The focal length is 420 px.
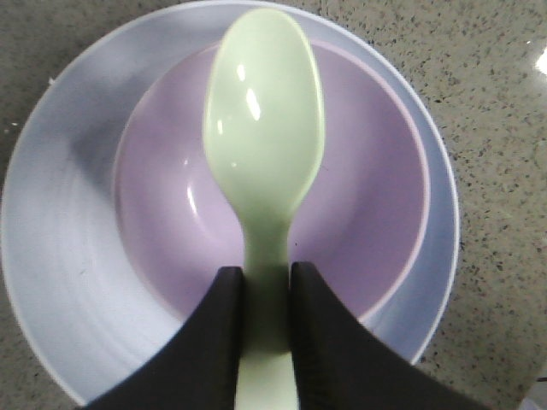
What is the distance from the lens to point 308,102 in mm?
125

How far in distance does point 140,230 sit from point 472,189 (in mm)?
189

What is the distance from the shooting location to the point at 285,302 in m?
0.111

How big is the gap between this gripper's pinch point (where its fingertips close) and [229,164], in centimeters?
3.8

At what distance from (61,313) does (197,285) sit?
7.2 cm

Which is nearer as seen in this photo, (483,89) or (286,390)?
(286,390)

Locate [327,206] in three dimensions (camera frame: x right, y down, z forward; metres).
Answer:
(0.034, 0.011, 0.231)

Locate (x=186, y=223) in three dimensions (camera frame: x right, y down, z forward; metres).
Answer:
(-0.041, 0.019, 0.216)

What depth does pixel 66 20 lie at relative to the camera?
0.784ft

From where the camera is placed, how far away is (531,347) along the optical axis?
0.245 m

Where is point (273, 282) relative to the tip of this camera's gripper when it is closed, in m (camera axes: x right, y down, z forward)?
(0.002, -0.004, -0.007)

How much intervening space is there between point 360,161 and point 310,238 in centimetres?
4.9

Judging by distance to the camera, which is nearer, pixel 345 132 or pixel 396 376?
pixel 396 376

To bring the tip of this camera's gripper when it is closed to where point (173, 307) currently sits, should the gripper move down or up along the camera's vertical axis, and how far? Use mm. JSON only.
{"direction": "down", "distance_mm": 20}

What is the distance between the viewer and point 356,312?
0.625ft

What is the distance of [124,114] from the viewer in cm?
22.1

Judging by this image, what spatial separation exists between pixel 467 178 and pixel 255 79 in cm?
17.8

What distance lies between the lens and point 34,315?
0.202 metres

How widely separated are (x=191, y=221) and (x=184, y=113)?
0.057m

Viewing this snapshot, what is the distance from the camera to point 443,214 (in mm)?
226

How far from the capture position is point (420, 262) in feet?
0.745

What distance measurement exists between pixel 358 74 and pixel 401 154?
0.142 ft

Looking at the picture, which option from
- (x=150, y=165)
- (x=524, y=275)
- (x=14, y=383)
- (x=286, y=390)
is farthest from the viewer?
(x=524, y=275)

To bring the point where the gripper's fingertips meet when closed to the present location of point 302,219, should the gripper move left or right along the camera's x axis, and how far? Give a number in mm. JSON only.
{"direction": "right", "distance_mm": 20}

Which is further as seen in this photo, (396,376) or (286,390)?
(286,390)

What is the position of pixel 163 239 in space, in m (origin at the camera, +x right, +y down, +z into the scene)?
(-0.048, 0.025, 0.199)

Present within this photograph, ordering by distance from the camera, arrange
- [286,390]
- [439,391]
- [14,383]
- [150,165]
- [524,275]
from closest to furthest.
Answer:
[439,391] → [286,390] → [150,165] → [14,383] → [524,275]
